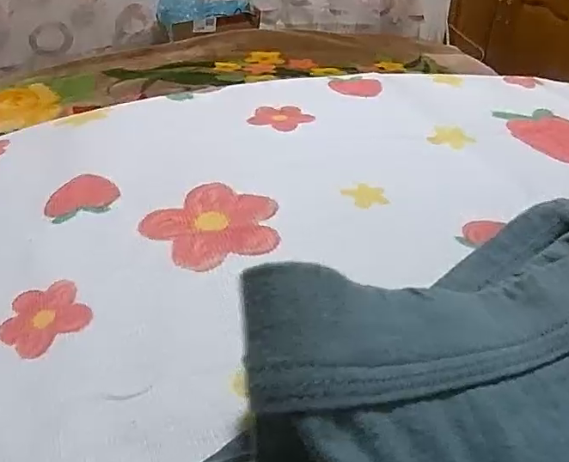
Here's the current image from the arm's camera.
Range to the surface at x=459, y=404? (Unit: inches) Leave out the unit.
4.8
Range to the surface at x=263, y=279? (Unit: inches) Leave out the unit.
5.0
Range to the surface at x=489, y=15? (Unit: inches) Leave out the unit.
70.5
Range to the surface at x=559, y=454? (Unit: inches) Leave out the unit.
4.5
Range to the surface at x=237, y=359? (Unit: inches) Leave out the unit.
6.0
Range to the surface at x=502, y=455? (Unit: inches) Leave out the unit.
4.4
